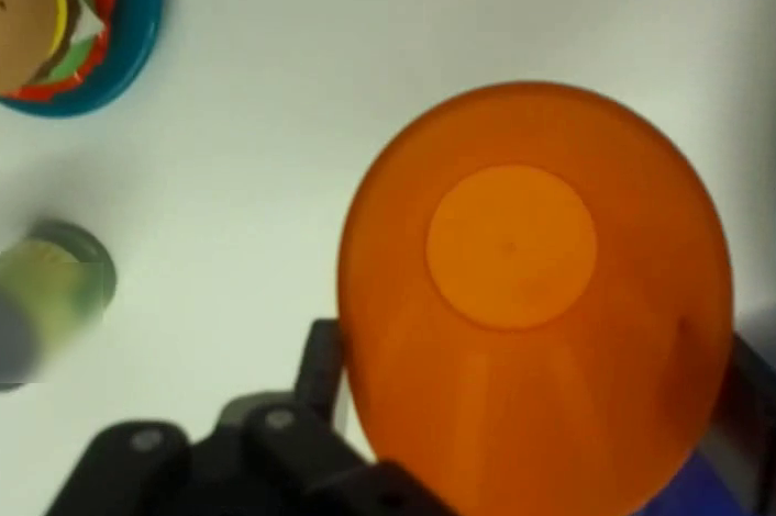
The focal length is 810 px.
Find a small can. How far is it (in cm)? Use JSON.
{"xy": [8, 315], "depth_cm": 28.2}
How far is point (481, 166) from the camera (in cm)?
15.9
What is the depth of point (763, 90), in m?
0.27
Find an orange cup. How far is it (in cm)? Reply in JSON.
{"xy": [535, 288], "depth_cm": 16.0}
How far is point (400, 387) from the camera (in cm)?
16.1
